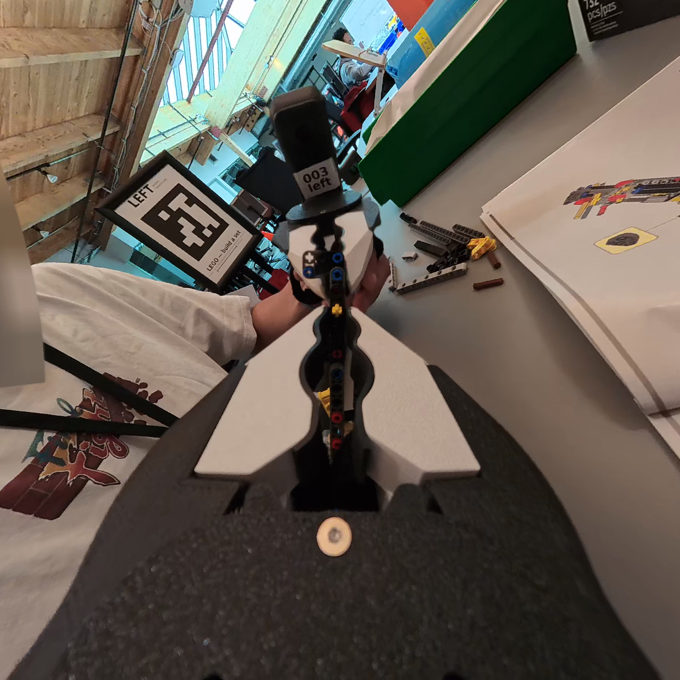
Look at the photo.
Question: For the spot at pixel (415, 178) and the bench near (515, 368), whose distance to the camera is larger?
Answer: spot at pixel (415, 178)

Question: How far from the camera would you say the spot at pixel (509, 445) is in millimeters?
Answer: 69

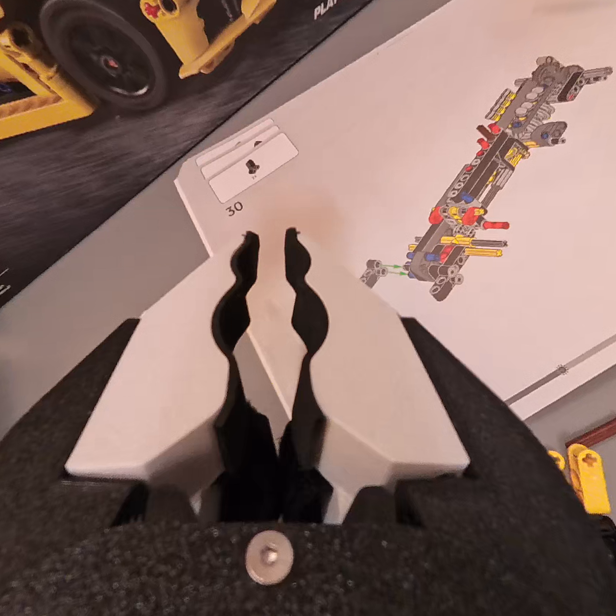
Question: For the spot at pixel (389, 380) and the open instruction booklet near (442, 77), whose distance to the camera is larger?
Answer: open instruction booklet near (442, 77)

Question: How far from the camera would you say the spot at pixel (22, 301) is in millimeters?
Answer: 224

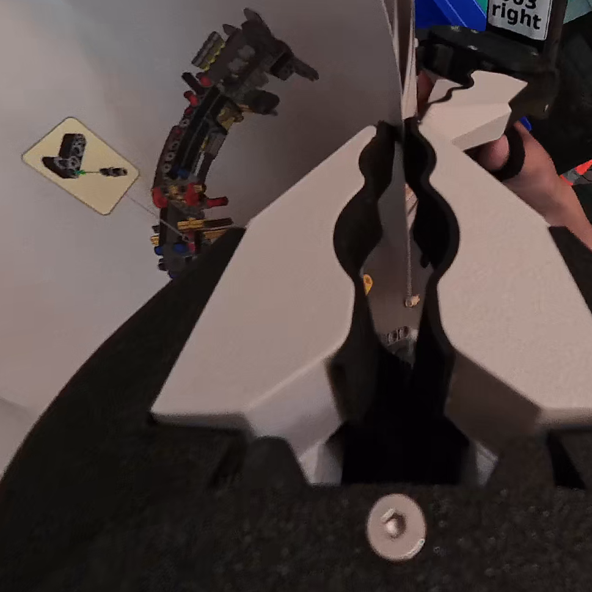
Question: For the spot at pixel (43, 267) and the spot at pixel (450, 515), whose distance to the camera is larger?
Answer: spot at pixel (43, 267)

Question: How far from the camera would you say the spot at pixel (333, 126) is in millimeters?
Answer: 160

